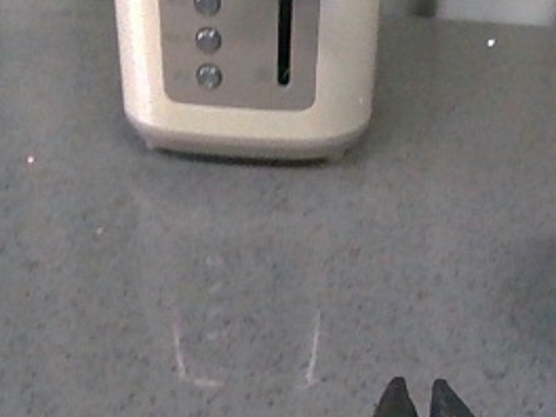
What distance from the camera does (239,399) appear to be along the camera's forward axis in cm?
34.6

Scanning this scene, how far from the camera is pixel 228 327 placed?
383 millimetres

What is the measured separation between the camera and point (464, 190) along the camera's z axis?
48.7 centimetres

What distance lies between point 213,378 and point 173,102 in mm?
180

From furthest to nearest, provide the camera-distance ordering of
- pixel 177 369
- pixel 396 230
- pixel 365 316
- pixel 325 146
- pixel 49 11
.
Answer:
pixel 49 11 → pixel 325 146 → pixel 396 230 → pixel 365 316 → pixel 177 369

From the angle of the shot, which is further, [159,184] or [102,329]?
[159,184]

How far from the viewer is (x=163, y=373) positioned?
0.36 metres

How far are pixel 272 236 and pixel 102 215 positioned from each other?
0.09 m

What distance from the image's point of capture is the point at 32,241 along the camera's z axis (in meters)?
0.44

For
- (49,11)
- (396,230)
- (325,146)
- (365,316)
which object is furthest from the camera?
(49,11)

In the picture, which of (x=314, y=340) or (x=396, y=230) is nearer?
(x=314, y=340)

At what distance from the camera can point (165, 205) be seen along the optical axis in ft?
1.54

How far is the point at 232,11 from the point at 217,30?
14 millimetres

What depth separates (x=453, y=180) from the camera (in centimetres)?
49.8

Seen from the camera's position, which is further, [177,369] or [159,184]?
[159,184]

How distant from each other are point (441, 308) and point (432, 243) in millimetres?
55

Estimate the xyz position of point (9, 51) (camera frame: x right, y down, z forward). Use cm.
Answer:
(-20.3, -11.9, 65.4)

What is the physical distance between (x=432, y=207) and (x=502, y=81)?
19.7cm

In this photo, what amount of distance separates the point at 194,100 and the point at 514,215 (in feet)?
0.62

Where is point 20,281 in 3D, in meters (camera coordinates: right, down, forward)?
(-0.124, 0.035, 0.411)

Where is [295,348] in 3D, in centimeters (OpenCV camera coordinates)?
(0.8, 6.2, 37.2)

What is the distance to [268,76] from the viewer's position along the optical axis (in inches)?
18.09

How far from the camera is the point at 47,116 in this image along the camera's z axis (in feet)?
1.84
